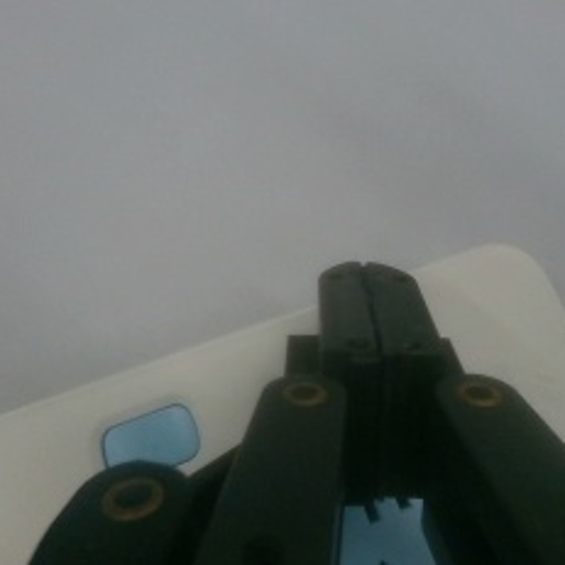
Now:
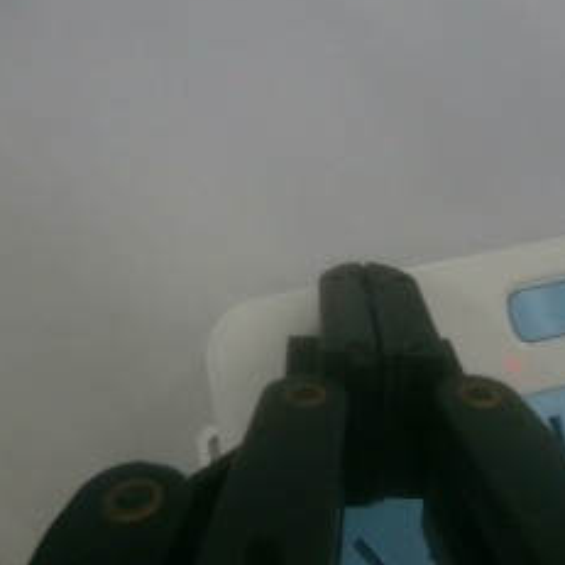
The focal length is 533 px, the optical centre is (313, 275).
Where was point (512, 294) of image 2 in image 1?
[106, 431]
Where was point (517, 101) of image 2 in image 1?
[189, 195]
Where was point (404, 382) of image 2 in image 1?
on the gripper
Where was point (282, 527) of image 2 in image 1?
on the gripper
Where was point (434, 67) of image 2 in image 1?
[100, 170]
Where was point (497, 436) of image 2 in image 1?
on the gripper
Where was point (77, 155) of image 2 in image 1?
out of view
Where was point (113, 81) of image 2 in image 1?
out of view
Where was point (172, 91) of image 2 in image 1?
out of view
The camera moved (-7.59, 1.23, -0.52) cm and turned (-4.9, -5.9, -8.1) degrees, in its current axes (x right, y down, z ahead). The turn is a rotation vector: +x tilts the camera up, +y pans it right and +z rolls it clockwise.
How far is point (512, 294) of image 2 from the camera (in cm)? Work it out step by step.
Match in image 1: (106, 431)
Lens distortion: small
Corrected for the turn = (106, 431) rotated by (4.9, 5.9, 8.1) degrees = (154, 353)
Parallax in x = 154 - 512 = -358 px
Pixels from centre = 154 - 313 = -159 px
Depth = (focal length · move right - pixels from centre · move ahead) / parallax = (533 · (-7.59) - (-159) · (-0.52)) / (-358) = (-4045.47 - 82.68) / (-358) = -4128.15 / (-358) = 11.5 cm
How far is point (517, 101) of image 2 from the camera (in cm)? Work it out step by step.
Match in image 1: (189, 195)
Lens distortion: small
Corrected for the turn = (189, 195) rotated by (4.9, 5.9, 8.1) degrees = (260, 137)
Parallax in x = 260 - 517 = -257 px
Pixels from centre = 260 - 313 = -53 px
Depth = (focal length · move right - pixels from centre · move ahead) / parallax = (533 · (-7.59) - (-53) · (-0.52)) / (-257) = (-4045.47 - 27.56) / (-257) = -4073.03 / (-257) = 15.8 cm
